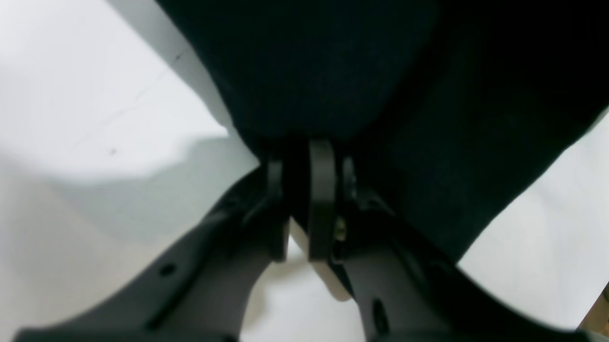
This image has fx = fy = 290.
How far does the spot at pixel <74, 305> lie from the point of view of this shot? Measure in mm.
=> 89
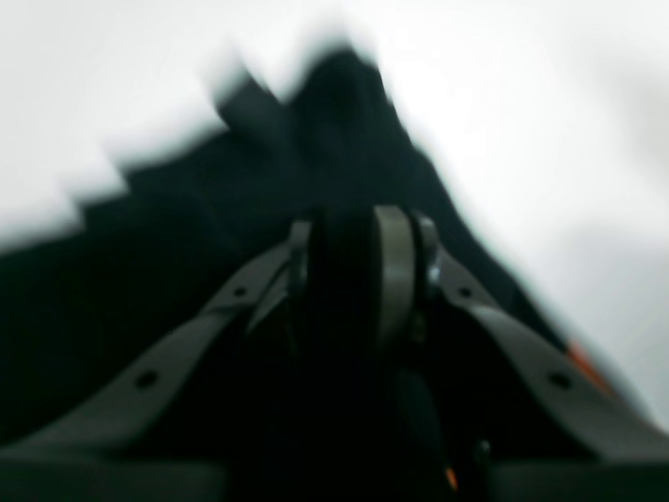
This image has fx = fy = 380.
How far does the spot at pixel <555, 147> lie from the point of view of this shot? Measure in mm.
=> 157
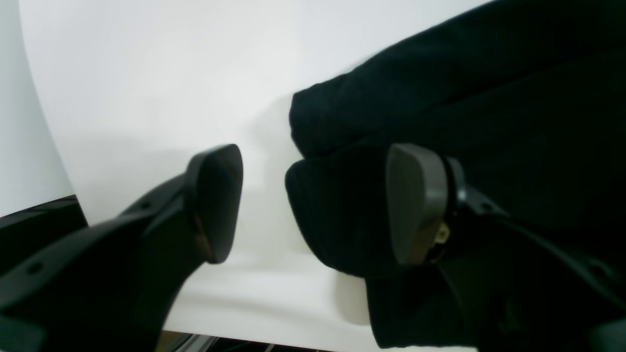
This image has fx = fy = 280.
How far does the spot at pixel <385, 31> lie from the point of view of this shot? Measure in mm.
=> 134
